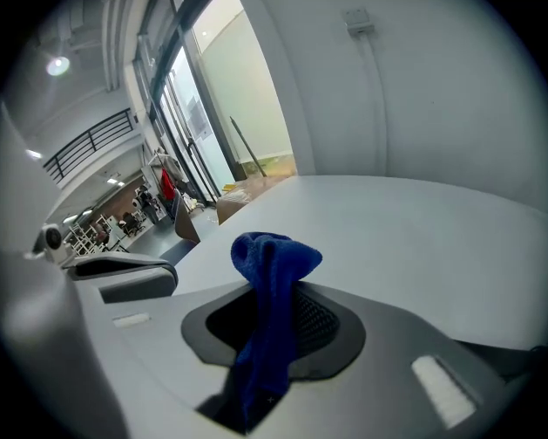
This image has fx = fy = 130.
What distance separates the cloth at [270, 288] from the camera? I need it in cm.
Depth: 8.9 cm.
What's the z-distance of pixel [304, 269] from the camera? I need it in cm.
The camera is 9.9 cm from pixel [304, 269].
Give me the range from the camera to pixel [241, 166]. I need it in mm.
1380 mm.
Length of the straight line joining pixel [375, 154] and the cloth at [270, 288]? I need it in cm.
They're about 53.8 cm apart.
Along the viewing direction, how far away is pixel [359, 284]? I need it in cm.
About 13.3 cm.
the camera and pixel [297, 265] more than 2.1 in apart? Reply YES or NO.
YES
